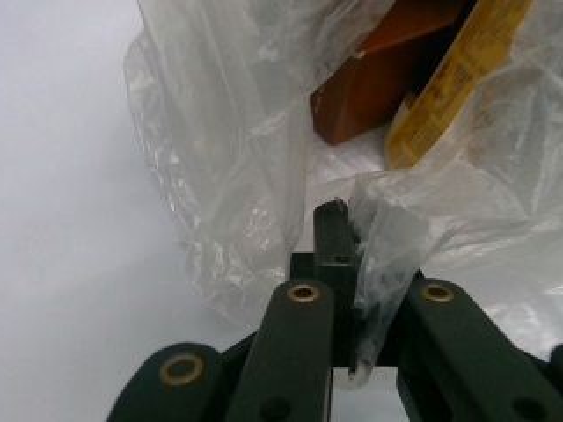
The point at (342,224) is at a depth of 9.5 cm.
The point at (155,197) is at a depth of 15.8 cm.
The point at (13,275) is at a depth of 14.0 cm.
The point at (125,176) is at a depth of 16.2 cm.
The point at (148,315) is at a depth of 13.6 cm.
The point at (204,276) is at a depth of 12.4 cm.
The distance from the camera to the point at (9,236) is 14.7 cm.
